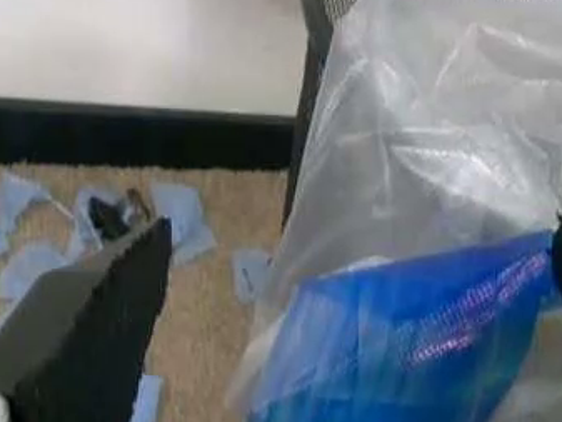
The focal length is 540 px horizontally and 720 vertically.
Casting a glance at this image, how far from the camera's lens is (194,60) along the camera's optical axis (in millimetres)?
503

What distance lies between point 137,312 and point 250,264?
37.8 cm

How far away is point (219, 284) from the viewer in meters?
0.473

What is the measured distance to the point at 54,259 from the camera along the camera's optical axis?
1.469ft

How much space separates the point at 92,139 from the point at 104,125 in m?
0.015

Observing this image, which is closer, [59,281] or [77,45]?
[59,281]

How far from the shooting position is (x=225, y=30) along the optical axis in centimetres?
49.7

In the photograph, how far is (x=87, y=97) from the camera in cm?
49.6

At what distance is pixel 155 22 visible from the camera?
1.565ft

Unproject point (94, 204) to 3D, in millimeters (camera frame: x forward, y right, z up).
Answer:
(474, -158, 4)

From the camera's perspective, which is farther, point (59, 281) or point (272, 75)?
point (272, 75)

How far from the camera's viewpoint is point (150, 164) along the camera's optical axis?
534mm

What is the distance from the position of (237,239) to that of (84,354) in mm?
414

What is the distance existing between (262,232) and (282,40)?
0.450 ft

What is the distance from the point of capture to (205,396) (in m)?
0.408

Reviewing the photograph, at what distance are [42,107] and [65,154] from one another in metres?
0.037

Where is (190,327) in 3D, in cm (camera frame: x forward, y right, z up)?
(44.1, -7.1, -7.1)

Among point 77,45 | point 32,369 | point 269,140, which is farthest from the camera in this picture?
point 269,140

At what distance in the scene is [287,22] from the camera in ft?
1.664

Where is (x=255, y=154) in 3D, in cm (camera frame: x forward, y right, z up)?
(56.4, -2.4, 4.3)

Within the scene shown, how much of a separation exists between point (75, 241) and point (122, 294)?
37.9 cm

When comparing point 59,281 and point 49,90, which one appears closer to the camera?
point 59,281

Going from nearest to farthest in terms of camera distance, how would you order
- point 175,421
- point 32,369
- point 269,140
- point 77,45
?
point 32,369, point 175,421, point 77,45, point 269,140
